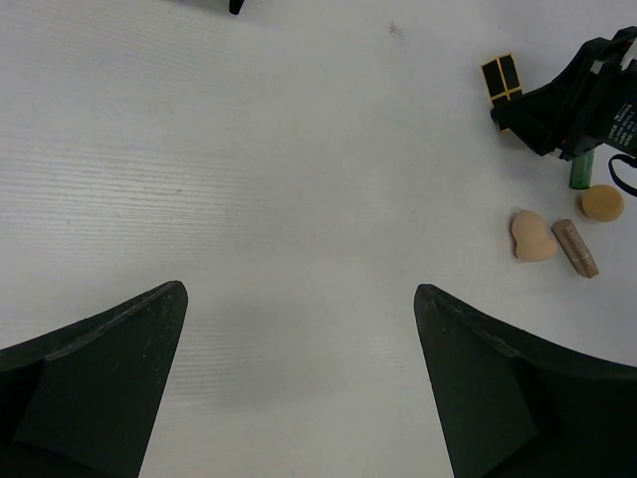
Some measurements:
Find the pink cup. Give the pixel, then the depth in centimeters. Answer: Not found
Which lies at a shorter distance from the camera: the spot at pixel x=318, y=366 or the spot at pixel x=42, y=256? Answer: spot at pixel x=42, y=256
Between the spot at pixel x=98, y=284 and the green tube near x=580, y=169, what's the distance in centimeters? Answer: 51.2
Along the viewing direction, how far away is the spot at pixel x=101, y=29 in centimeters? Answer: 26.4
